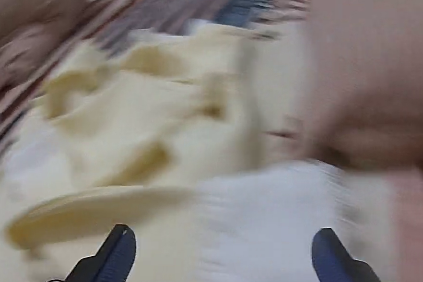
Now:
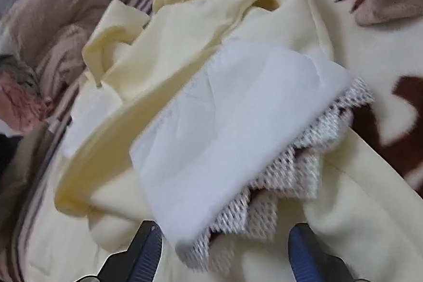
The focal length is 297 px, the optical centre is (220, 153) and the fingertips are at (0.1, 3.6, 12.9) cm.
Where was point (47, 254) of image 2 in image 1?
out of view
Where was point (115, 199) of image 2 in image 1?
[58, 255]
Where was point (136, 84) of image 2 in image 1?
[81, 139]
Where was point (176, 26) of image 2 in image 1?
[131, 101]
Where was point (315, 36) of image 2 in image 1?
[236, 174]
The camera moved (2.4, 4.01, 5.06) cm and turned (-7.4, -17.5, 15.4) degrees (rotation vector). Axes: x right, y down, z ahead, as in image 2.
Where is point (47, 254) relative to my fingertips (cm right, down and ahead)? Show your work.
Same point in image 1: out of view, so can't triangulate
Depth by eye ~ 27.1 cm
Right of the camera ~ -19.0 cm
Down from the camera ~ 11.0 cm
Offset = (right, down, depth) - fingertips = (-19.0, 11.0, 27.1) - (0.1, 3.6, 12.9) = (-19.1, 7.4, 14.2) cm
Would the fingertips close on that exact spot? no
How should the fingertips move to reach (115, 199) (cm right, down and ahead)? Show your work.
Same point in image 1: (58, 255)
Lens distortion: too large to triangulate
Depth by eye ~ 17.5 cm
Right of the camera ~ -6.5 cm
Down from the camera ~ 2.9 cm
Offset = (right, down, depth) - fingertips = (-6.5, 2.9, 17.5) - (0.1, 3.6, 12.9) = (-6.6, -0.7, 4.6) cm
Would the fingertips close on that exact spot? no
